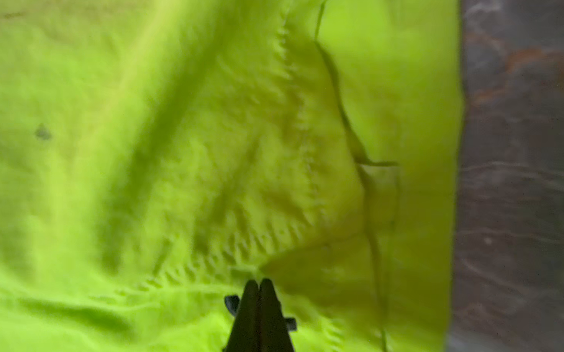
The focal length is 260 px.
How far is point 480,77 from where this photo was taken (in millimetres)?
94

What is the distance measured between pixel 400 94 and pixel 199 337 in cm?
13.2

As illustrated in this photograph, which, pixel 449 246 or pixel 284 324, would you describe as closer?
pixel 284 324

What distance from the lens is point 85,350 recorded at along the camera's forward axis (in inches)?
4.73

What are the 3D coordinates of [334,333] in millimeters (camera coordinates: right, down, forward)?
(20, 57, 110)

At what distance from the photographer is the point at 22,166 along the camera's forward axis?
104 mm

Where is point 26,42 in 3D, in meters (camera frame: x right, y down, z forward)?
(-0.117, -0.057, 0.102)

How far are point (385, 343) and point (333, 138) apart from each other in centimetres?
7.6

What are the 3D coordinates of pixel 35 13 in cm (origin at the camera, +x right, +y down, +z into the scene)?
(-11.4, -7.0, 10.1)

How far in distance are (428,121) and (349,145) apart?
0.028 meters

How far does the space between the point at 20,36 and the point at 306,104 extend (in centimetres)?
13.5

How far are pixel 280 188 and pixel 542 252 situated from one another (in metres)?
0.089

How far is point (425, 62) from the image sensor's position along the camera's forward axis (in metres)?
0.095

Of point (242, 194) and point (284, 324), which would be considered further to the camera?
point (242, 194)

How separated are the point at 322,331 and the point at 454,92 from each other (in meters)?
0.097

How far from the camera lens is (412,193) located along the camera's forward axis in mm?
104

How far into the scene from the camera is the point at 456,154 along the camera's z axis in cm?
9.9

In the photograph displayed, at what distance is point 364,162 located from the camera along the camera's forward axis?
0.342ft

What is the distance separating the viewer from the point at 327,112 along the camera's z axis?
102 mm

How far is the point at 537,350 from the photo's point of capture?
10.3 cm
